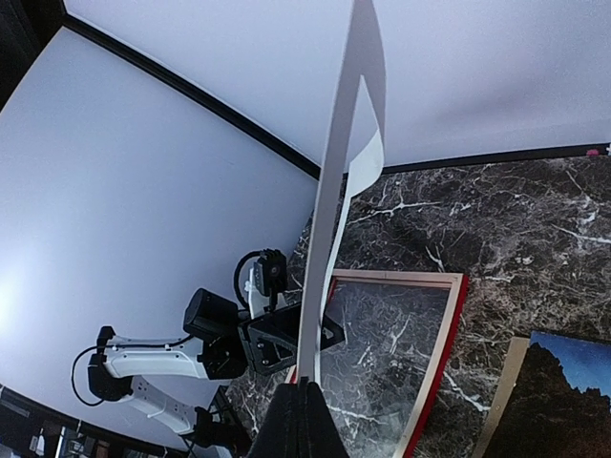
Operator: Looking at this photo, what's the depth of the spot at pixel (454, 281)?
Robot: about 0.434 m
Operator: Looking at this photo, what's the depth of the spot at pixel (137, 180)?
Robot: about 0.783 m
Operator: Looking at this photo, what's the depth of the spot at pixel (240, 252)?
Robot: about 0.915 m
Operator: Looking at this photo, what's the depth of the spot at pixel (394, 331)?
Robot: about 0.508 m
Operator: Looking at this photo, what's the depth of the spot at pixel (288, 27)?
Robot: about 0.468 m
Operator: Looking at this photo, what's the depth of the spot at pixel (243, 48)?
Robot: about 0.571 m
